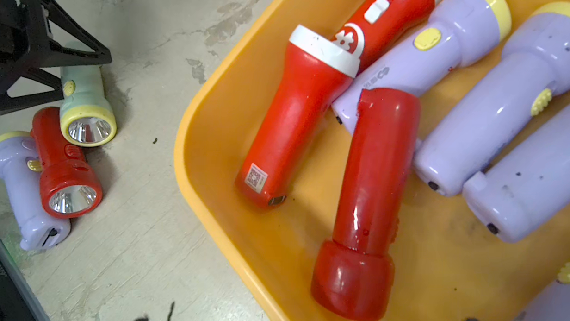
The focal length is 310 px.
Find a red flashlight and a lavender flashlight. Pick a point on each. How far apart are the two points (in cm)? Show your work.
Red flashlight: at (352, 279), depth ≈ 17.1 cm
Lavender flashlight: at (44, 231), depth ≈ 28.7 cm
Difference across the image ≈ 26.7 cm
Depth difference = 28.7 − 17.1 = 11.6 cm
Straight-line distance = √(difference across the image² + depth difference²) = √(26.7² + 11.6²) = 29.1 cm
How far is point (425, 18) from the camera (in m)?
0.237
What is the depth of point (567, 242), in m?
0.184
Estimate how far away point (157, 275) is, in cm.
26.5
